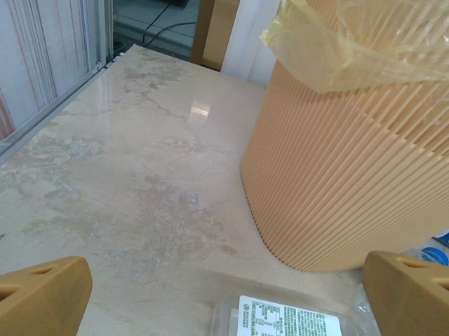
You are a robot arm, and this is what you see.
the white-green label at (287,318) forward offset from the fingertips along the gripper's axis:
0.082m
the white-green label at (287,318) lateral offset from jaws:
right by 0.055m
the white-green label at (287,318) vertical displacement from fingertip boresight, wrist camera:
down by 0.148m
